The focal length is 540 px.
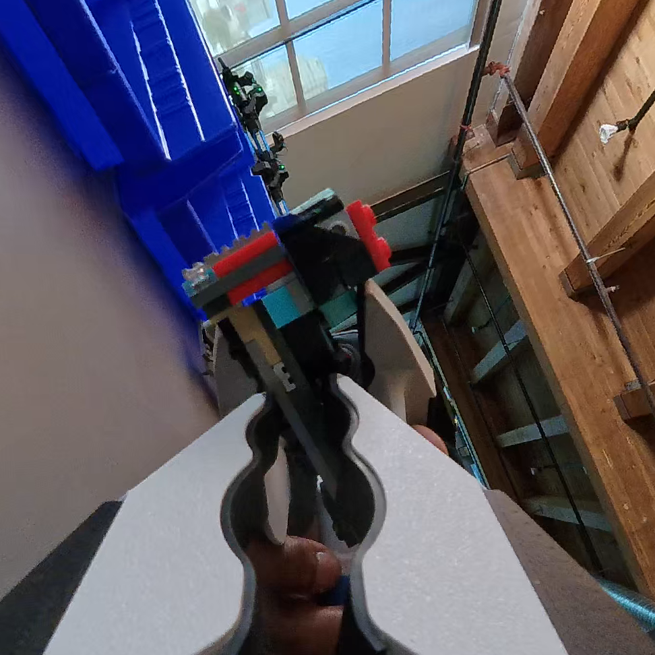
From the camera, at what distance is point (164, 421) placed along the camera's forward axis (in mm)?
314

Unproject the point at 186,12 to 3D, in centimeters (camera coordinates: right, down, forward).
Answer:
(-12.0, -24.8, 51.7)

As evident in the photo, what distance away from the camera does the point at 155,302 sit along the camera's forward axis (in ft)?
1.352

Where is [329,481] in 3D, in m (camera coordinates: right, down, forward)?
(0.000, 0.042, 0.137)

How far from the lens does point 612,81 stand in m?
4.355

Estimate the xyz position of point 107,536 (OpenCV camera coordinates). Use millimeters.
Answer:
(-35, 34, 80)

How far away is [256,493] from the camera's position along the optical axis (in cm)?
10.1

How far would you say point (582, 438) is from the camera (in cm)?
473.5

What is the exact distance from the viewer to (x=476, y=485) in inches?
3.71

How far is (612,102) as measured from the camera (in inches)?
173.66

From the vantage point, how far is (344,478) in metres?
0.104

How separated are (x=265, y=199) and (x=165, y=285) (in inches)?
10.64

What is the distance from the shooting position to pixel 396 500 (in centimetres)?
9.0
